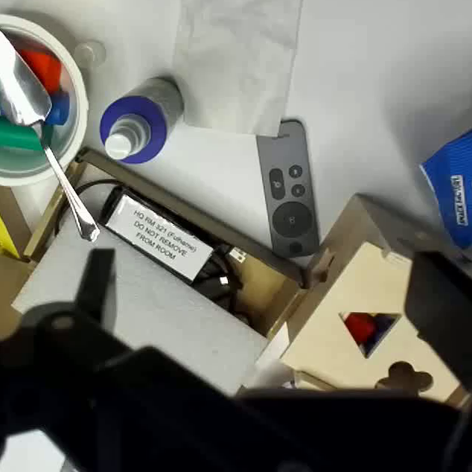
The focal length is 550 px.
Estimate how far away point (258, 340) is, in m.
0.54
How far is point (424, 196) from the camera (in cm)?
52.3
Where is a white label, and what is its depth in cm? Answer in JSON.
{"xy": [138, 223], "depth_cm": 53.8}
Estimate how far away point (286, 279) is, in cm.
54.4
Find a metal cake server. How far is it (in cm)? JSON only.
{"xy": [24, 102], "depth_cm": 48.9}
